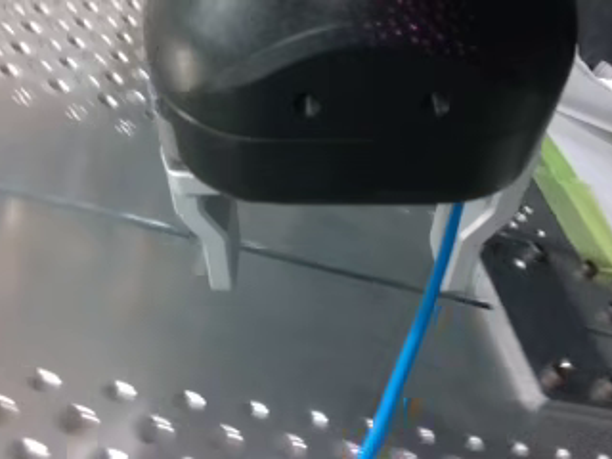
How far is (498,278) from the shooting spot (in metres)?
0.28

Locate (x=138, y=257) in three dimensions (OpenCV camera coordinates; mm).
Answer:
(-58, 10, 199)

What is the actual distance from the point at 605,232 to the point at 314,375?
264 millimetres

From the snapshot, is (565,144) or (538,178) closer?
(538,178)

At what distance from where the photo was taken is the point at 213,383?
0.574ft

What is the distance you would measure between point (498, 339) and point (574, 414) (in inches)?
1.59

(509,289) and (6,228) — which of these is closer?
(6,228)

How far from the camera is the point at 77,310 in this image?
0.17 meters

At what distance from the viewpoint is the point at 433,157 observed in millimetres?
85

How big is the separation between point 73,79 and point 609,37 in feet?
2.59

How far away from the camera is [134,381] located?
165 mm

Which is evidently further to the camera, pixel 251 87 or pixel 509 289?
pixel 509 289

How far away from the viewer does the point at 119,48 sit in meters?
0.29

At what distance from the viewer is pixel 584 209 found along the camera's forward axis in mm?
387

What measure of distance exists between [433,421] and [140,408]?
100 millimetres

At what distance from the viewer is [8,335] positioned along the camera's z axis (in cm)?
15.9

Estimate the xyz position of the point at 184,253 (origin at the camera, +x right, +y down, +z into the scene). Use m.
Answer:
(-0.044, 0.009, 0.209)

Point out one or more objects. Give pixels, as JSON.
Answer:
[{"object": "blue cable", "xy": [417, 316]}]
